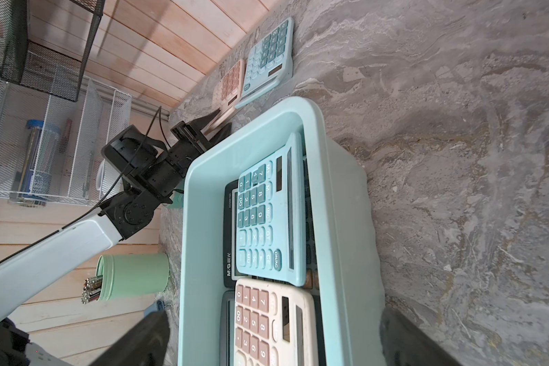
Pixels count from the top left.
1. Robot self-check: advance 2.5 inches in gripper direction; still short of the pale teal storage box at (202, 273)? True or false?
true
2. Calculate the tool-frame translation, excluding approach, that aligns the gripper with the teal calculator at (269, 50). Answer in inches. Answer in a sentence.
The in-plane displacement from the gripper axis to the teal calculator at (269, 50) amounts to 0.6 inches left and 4.5 inches up.
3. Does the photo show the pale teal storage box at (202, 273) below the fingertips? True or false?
False.
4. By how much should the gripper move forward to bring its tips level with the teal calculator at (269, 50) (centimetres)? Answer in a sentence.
The fingertips would draw even with the teal calculator at (269, 50) after a forward move of 43.4 centimetres.
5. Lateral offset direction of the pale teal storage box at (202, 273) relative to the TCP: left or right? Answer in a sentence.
In this image, the pale teal storage box at (202, 273) sits on the gripper's left.
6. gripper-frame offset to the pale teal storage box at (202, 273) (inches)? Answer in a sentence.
In the end effector's own frame, reaching the pale teal storage box at (202, 273) takes a move of 3.7 inches left, 5.0 inches down and 6.0 inches forward.
